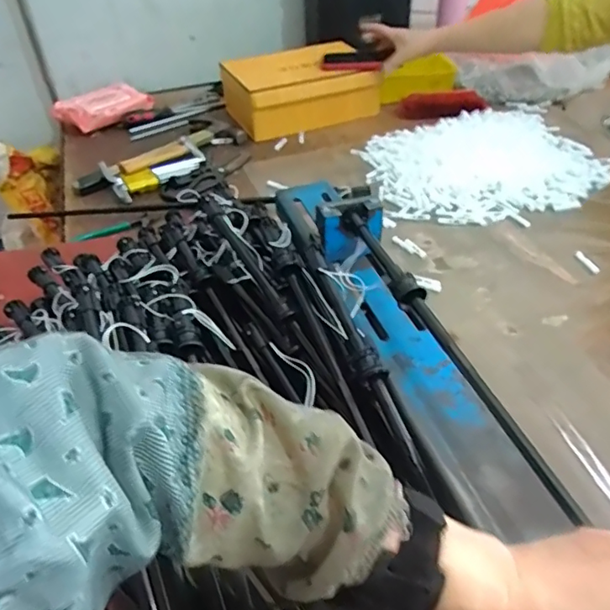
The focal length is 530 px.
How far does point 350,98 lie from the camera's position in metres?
1.099

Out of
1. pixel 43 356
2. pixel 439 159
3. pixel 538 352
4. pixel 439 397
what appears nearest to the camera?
pixel 43 356

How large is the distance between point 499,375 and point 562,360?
83 millimetres

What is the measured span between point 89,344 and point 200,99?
3.638 feet

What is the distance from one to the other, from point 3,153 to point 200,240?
0.778 metres

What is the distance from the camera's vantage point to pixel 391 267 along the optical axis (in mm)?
506

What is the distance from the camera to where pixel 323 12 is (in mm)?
1265

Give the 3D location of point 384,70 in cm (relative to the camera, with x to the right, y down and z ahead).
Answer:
(16.3, -47.9, 108.3)

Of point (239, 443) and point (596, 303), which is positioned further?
point (596, 303)

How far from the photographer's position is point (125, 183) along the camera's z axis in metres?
0.898

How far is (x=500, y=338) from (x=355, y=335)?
0.231 metres

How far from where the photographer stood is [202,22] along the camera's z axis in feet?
4.145

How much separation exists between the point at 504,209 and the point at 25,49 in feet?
2.865

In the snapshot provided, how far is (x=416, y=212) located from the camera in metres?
0.835

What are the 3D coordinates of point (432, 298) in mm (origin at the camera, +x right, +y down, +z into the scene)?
(165, -8, 685)

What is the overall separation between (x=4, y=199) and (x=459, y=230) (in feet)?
3.568

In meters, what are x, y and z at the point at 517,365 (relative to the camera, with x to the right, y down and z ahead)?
(0.240, 0.068, 0.596)

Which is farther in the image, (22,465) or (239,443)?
(239,443)

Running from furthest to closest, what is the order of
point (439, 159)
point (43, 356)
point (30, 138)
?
1. point (30, 138)
2. point (439, 159)
3. point (43, 356)

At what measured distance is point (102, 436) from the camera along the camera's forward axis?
20.9 cm

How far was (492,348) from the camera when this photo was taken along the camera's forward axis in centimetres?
61.7

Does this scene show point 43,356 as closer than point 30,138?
Yes

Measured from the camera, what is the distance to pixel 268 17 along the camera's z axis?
4.398 feet
